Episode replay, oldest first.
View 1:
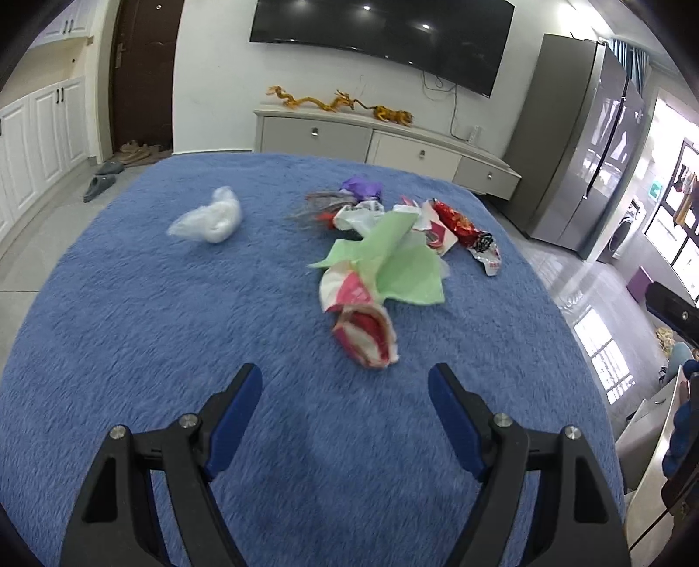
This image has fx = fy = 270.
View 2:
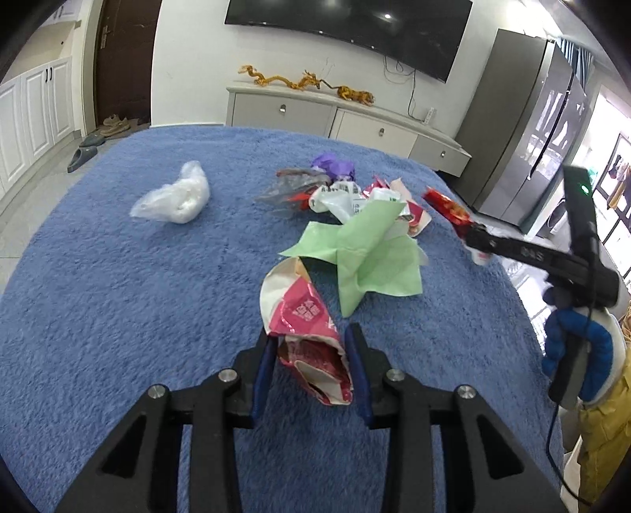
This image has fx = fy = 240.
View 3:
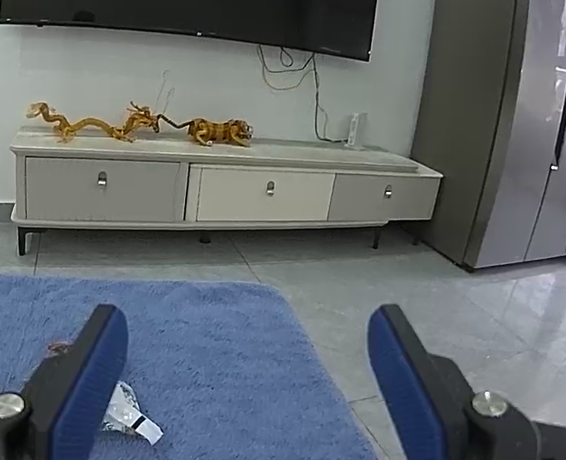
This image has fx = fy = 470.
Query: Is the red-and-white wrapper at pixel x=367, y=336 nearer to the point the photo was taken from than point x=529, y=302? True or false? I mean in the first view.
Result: True
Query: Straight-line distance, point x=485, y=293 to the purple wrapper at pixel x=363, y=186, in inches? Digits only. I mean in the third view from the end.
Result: 6.9
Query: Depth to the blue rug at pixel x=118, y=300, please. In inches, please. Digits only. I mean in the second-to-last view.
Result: 5.0
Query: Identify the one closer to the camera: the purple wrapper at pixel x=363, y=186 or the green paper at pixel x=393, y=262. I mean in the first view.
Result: green paper
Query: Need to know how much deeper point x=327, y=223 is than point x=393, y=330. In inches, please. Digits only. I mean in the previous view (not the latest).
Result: 2.5
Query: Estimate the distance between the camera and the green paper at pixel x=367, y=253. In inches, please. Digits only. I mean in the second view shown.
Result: 6.0
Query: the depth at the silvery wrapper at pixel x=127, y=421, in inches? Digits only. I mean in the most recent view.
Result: 14.9
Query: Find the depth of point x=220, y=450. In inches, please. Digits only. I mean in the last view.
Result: 15.7
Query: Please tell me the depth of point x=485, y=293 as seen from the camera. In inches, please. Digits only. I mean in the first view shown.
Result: 9.6
